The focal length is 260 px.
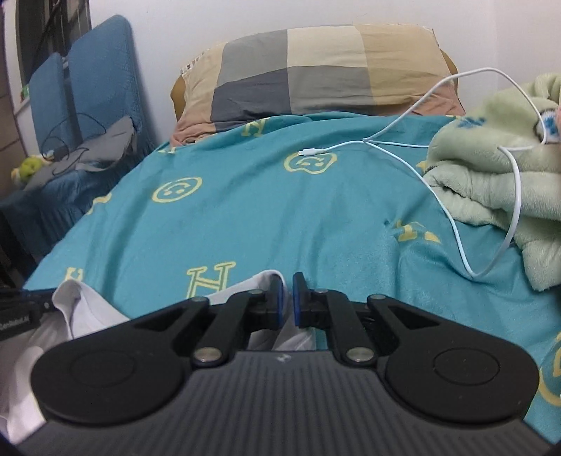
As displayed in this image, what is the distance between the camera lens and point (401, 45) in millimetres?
474

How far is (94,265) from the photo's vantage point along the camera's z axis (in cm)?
21.9

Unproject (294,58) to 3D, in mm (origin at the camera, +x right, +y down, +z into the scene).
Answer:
(19, -347, 490)

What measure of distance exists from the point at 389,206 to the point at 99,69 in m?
1.108

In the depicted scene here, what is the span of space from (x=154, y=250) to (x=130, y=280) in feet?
0.132

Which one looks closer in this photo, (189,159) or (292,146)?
(292,146)

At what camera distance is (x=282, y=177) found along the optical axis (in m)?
0.309

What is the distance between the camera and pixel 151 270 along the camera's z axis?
0.207 meters

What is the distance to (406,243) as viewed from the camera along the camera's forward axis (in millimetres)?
183

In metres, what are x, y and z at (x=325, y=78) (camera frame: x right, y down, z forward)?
(0.081, -0.285, 0.473)

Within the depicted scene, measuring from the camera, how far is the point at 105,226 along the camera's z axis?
27.6 centimetres

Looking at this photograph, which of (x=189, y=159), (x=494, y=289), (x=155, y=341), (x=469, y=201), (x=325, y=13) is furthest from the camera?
(x=325, y=13)

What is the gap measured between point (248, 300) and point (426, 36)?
2.472 ft

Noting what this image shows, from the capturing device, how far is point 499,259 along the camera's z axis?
17.1 cm

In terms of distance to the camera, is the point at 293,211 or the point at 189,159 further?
the point at 189,159

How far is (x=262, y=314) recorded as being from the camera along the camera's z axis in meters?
0.090

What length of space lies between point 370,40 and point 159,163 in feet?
1.728

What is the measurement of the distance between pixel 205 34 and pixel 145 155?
1.532 ft

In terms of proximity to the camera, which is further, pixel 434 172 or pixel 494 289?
pixel 434 172

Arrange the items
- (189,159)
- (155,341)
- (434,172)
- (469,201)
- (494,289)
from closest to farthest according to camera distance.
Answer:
(155,341), (494,289), (469,201), (434,172), (189,159)

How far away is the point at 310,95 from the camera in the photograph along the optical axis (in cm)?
46.9

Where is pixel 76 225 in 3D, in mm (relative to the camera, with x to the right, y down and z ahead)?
(-334, 12, 320)

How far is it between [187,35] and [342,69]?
578 millimetres
